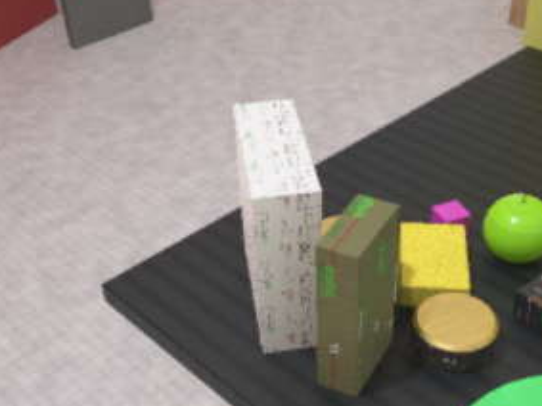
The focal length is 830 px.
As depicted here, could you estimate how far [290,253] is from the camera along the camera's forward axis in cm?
77.0

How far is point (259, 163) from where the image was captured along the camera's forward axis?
2.540ft

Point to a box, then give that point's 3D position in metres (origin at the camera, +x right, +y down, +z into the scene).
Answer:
(278, 221), at (0.007, 0.016, 0.747)

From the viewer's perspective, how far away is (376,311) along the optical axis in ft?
2.522

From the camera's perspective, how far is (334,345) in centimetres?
76.0

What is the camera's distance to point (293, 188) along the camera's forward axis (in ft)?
2.420

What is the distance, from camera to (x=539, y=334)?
2.763 ft

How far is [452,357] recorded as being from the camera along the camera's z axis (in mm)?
791

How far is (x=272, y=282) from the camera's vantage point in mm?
787
